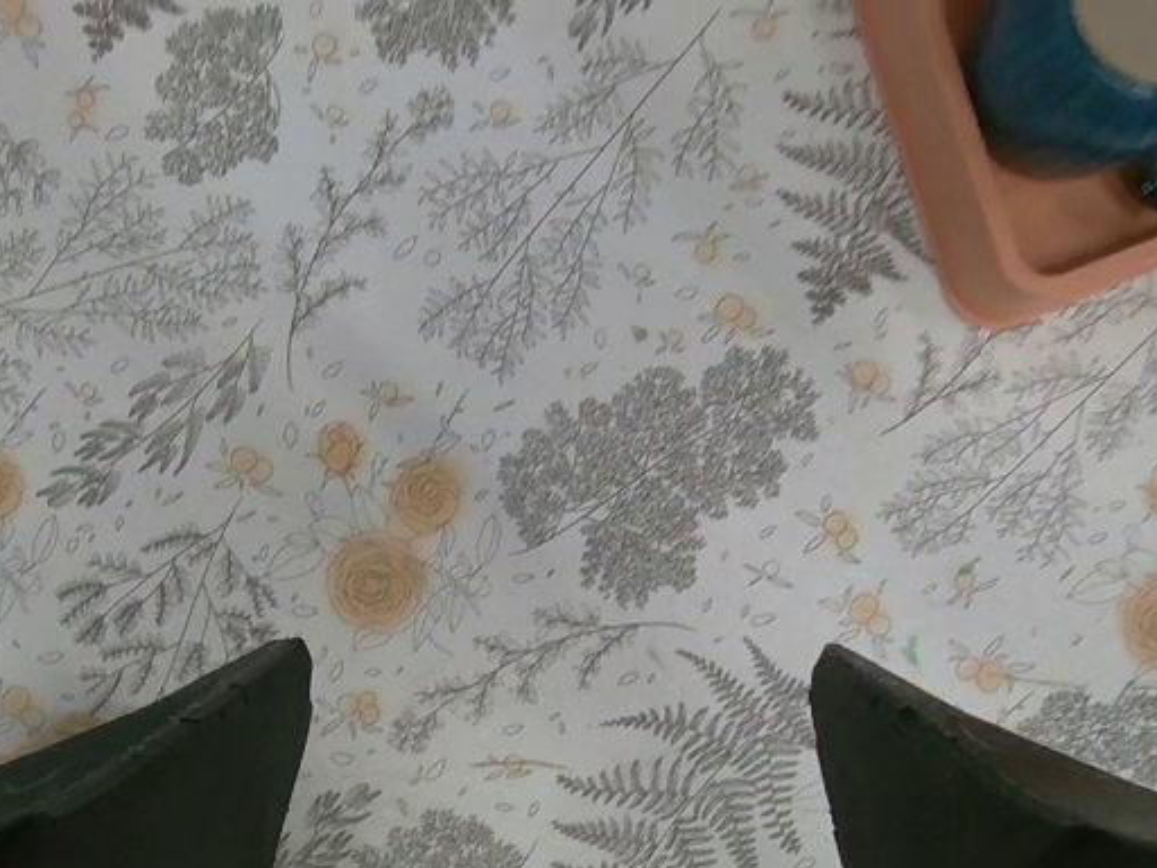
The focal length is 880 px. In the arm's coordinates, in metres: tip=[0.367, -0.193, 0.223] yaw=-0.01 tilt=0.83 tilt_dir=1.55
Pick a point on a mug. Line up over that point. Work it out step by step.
Mug: at (1083, 84)
Spot straight below the gripper: (552, 580)
Gap right in the picture ≈ 0.163 m
Gap up in the picture ≈ 0.161 m
Picture right, in the arm's axes = (cos(yaw), sin(yaw)) = (cos(-0.01), sin(-0.01)) = (1.000, -0.010)
Picture up, in the arm's axes = (-sin(yaw), cos(yaw)) = (0.010, 1.000)
Move = gap right × picture right + gap up × picture up = 0.163 × (1.000, -0.010) + 0.161 × (0.010, 1.000) = (0.165, 0.159) m
New position = tip + move = (0.367, -0.193) + (0.165, 0.159) = (0.532, -0.034) m
Length of the move = √(0.165² + 0.159²) = 0.229 m
Lined up already (within 0.02 m)? 0.229 ≥ 0.02, so no
